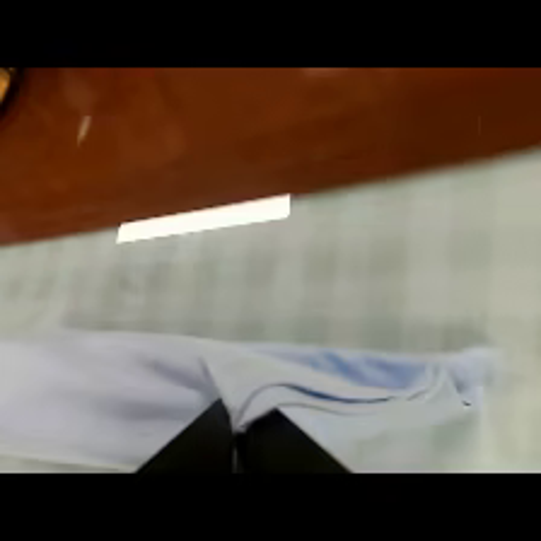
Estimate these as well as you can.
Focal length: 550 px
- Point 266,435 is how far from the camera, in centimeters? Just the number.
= 15.5
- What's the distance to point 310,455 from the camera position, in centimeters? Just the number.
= 14.1
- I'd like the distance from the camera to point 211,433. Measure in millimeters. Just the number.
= 155
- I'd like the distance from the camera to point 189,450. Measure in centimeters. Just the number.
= 14.3
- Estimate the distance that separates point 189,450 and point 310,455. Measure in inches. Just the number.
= 1.2
